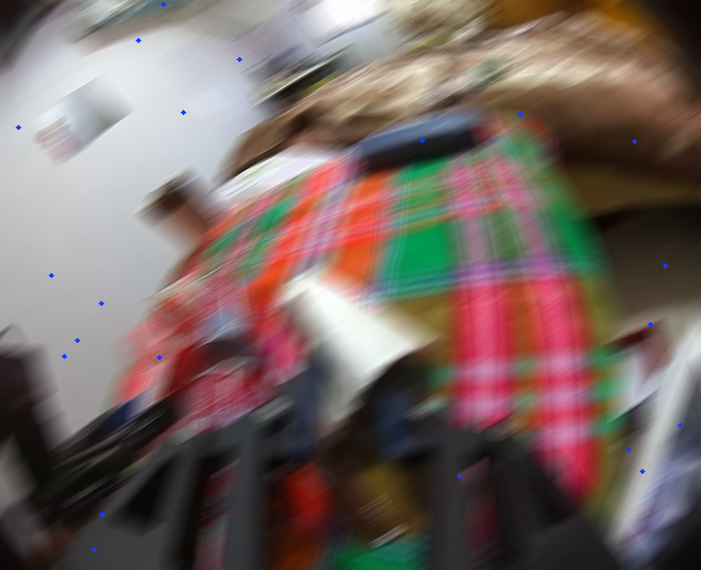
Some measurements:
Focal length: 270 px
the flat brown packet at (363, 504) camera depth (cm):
9
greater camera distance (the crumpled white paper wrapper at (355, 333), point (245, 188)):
point (245, 188)
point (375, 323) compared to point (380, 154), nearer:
point (375, 323)
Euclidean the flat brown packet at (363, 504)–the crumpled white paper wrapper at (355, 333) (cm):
8
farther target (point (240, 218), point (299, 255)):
point (240, 218)
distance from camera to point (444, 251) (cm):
16
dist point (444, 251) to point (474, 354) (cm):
7
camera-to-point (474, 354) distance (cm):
11
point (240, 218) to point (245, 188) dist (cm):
29
